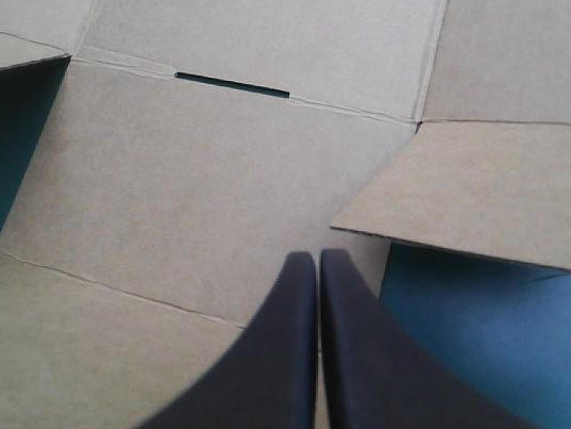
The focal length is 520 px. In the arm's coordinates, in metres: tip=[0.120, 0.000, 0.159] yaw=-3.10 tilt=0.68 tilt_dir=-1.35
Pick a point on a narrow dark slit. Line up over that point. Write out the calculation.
Narrow dark slit: pixel (248, 87)
Where the gripper would land: (349, 300)
Offset right in the picture: about -0.042 m
Offset up in the picture: about 0.095 m
Picture right, in the arm's axes = (cos(yaw), sin(yaw)) = (cos(-3.10), sin(-3.10)) = (-0.999, -0.042)
Picture up, in the arm's axes = (-sin(yaw), cos(yaw)) = (0.042, -0.999)
Move = offset right * picture right + offset up * picture up = -0.042 * (-0.999, -0.042) + 0.095 * (0.042, -0.999) = (0.046, -0.093) m
New position = tip + move = (0.120, 0.000) + (0.046, -0.093) = (0.166, -0.093) m
Distance to move = sqrt(0.046^2 + (-0.093)^2) = 0.104 m
Already lined up (within 0.02 m)? 0.104 >= 0.02, so no
